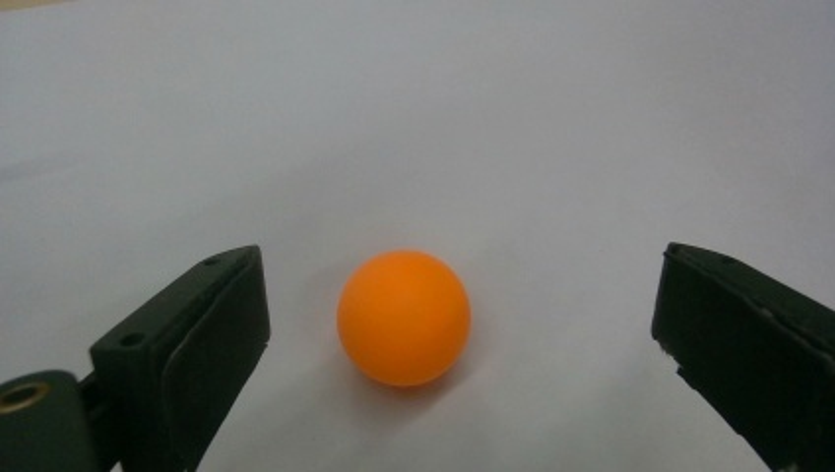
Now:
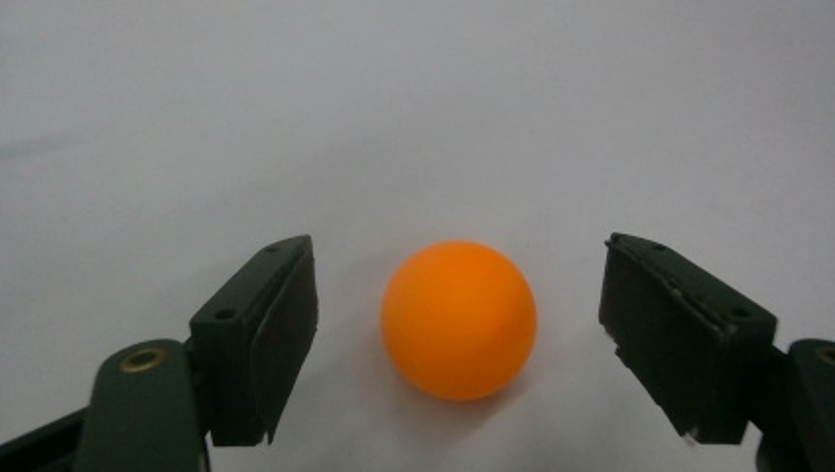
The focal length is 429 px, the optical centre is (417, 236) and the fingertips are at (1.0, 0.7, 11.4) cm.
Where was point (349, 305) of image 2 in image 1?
[311, 311]
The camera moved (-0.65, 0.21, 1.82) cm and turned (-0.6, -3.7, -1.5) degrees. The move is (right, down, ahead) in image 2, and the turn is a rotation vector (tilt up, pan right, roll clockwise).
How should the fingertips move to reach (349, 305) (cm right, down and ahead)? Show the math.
Same point in image 1: (311, 311)
Lens distortion: small
With the camera's turn undone = (311, 311) rotated by (0.6, 3.7, 1.5) degrees = (338, 303)
Disparity in x = 338 − 349 = -11 px
Pixels from centre = 338 − 417 = -79 px
Depth = (focal length × move right − pixels from centre × move ahead) / disparity = (429 × (-0.65) − (-79) × 1.82) / (-11) = (-278.85 − (-143.78)) / (-11) = -135.07 / (-11) = 12.3 cm
Right of the camera = (x − centre x) × depth / focal length = (349 − 417) × 12.3 / 429 = -1.9 cm
Down from the camera = (y − centre y) × depth / focal length = (305 − 236) × 12.3 / 429 = 2.0 cm
From the fingertips = (right, down, depth) − fingertips = (-1.9, 2.0, 12.3) − (1.0, 0.7, 11.4) = (-2.9, 1.3, 0.9) cm
Between the fingers? maybe
